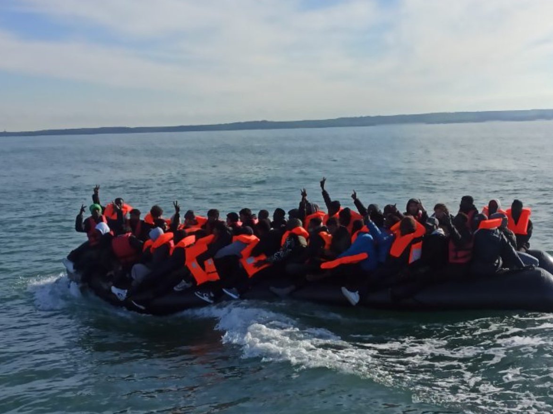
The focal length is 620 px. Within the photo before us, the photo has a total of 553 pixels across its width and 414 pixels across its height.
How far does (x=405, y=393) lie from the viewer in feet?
22.5

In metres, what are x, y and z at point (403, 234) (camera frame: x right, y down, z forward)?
(1.84, 0.39, 9.02)

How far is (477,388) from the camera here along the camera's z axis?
6.90 meters

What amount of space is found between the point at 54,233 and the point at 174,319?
32.9 ft

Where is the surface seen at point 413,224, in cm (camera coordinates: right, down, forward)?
(196, 25, 890)

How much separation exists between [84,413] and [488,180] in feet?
85.3

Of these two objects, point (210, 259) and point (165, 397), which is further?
point (210, 259)

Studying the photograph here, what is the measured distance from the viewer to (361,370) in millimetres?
7478

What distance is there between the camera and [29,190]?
2987 cm

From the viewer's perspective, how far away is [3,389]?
7.76 m

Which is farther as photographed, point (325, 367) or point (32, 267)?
point (32, 267)

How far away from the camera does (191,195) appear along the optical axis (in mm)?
27337

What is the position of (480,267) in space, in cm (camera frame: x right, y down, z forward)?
(290, 86, 886)

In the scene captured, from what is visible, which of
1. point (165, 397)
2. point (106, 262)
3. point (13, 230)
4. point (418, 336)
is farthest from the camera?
point (13, 230)

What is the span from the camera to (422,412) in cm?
646

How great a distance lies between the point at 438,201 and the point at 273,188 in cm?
823

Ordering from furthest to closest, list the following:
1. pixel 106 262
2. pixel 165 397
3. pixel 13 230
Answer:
pixel 13 230 → pixel 106 262 → pixel 165 397

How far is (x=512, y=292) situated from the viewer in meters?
8.86

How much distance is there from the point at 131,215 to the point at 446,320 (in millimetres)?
5741

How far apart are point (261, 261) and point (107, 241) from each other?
2869 mm

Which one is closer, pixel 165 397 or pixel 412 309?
pixel 165 397

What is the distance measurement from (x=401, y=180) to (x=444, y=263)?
2188 centimetres

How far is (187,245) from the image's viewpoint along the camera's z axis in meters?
9.83
